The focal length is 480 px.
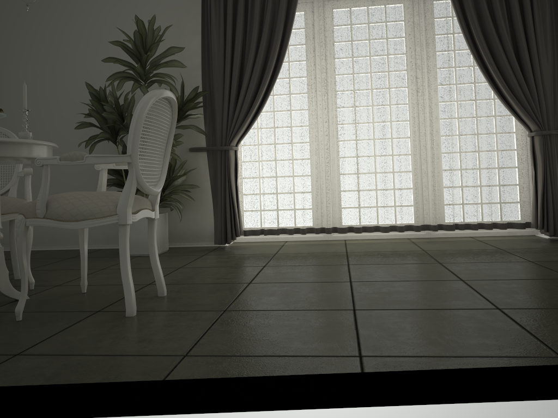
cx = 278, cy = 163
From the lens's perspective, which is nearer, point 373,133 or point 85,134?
point 373,133

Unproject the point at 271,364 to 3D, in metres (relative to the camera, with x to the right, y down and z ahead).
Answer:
(-0.02, 0.63, 1.51)

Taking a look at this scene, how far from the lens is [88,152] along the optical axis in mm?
4918

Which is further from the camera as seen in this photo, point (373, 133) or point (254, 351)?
point (373, 133)

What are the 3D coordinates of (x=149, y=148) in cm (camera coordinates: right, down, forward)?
(-63, -7, 235)

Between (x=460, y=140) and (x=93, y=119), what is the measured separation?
3.61m

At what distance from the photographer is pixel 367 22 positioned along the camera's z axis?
15.0 feet

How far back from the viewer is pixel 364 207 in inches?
178

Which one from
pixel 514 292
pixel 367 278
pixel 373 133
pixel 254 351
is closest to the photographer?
pixel 254 351

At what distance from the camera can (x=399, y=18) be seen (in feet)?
14.9

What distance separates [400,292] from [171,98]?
1.52 metres

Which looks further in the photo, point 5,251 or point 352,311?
point 5,251

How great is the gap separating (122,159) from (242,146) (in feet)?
8.36

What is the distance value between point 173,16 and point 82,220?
3.23m

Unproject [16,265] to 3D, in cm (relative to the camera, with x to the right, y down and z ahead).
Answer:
(-177, 69, 324)

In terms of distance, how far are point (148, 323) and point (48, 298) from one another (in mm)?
889

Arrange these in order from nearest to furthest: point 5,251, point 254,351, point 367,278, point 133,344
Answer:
point 254,351
point 133,344
point 367,278
point 5,251

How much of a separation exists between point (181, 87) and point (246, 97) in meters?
0.59

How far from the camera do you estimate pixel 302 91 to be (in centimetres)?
459

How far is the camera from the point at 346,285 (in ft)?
8.71

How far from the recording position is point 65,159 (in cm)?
215

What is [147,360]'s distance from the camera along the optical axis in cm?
160

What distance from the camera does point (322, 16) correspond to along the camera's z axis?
4.61m
